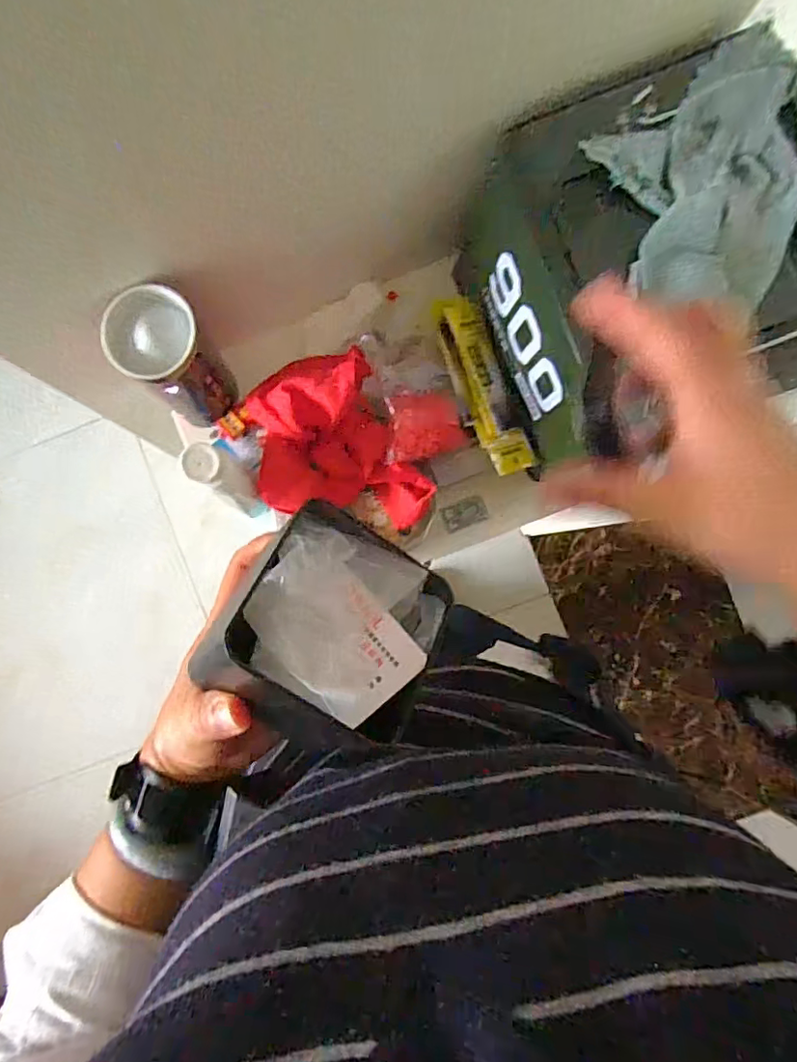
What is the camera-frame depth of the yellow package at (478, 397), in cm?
48.5
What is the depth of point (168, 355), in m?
0.44
